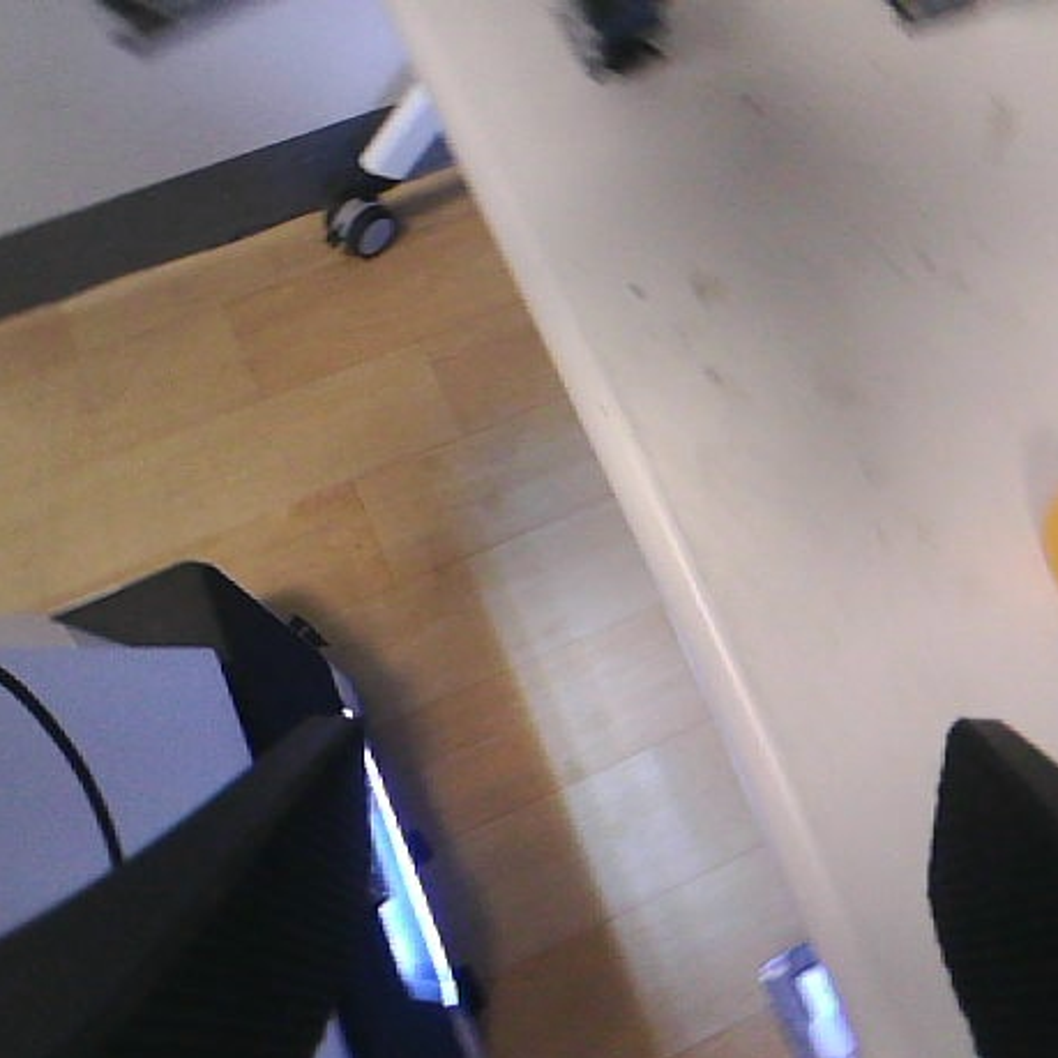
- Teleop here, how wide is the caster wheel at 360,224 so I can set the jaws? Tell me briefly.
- The width across the caster wheel at 360,224 works out to 7 centimeters.
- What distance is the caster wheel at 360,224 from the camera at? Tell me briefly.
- The caster wheel at 360,224 has a depth from the camera of 121 centimeters.
